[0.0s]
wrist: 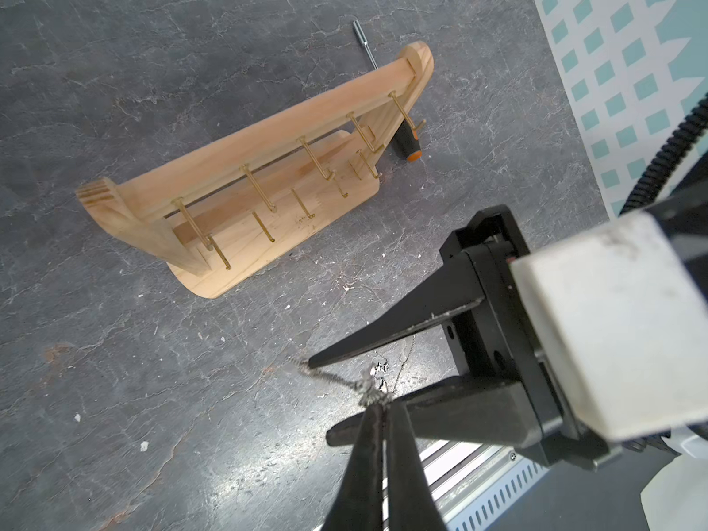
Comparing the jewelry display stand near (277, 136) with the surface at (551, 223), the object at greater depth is the surface at (551, 223).
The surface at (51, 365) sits 0.292 metres from the camera.
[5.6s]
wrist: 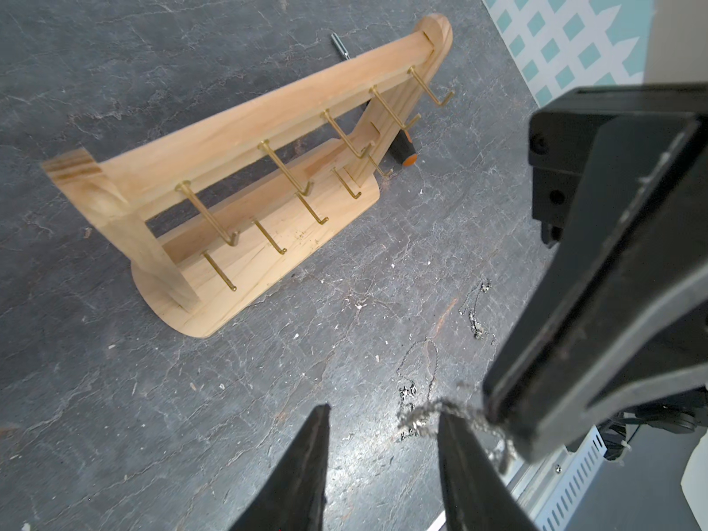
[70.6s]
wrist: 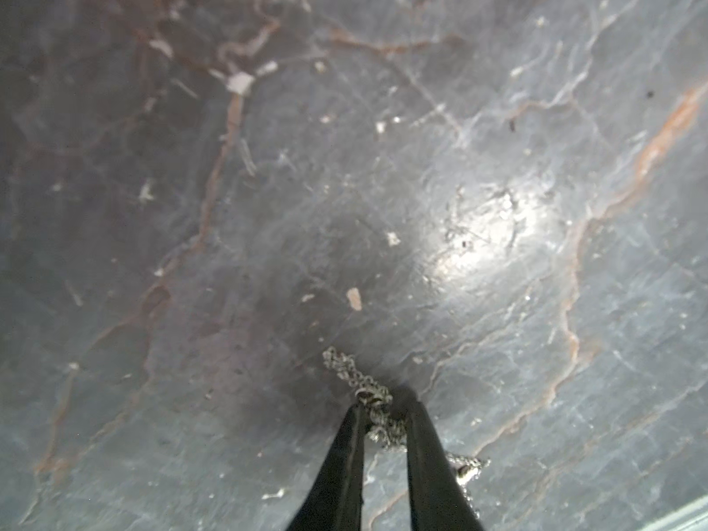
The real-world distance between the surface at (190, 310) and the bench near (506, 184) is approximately 0.088 metres.
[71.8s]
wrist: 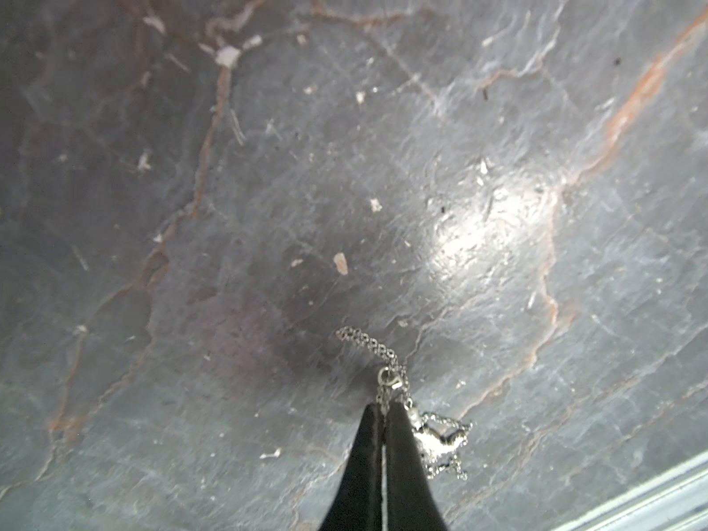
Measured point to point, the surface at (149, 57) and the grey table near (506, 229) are 0.099 metres apart.
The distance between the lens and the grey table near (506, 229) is 0.084 metres.
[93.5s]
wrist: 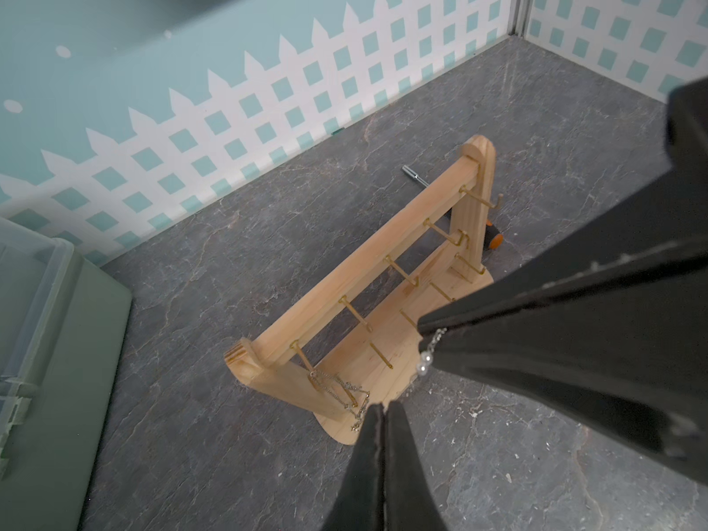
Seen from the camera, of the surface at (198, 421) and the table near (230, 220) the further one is the table near (230, 220).
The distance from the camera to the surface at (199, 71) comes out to 0.457 metres.
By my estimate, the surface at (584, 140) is 0.425 metres from the camera.
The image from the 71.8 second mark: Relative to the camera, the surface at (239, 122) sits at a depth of 0.076 metres.
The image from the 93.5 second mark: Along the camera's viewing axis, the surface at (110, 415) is 0.399 metres out.
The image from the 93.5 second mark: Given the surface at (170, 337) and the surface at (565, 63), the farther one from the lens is the surface at (565, 63).
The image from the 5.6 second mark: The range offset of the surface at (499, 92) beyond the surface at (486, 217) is 0.094 metres.
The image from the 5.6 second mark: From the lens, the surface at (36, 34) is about 0.288 metres away.
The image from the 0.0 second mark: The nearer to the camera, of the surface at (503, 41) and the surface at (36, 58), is the surface at (36, 58).
